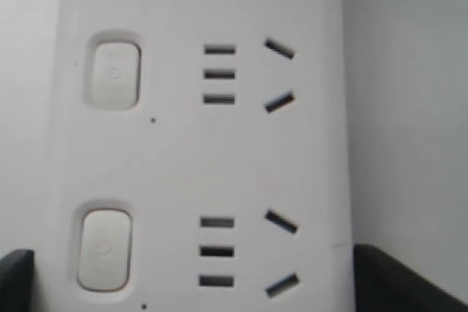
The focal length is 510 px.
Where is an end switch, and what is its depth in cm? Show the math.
Position in the image: (104, 248)
Edge pixels: (101, 292), (108, 208)
Span in pixels = √((108 - 101)² + (292 - 208)²) = 84 px
Real span ≈ 1.6 cm
Depth = focal length · real span / span in pixels = 510 · 1.6 / 84 = 9.7 cm
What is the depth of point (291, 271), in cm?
9.9
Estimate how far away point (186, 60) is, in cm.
11.0
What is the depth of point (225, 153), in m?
0.10
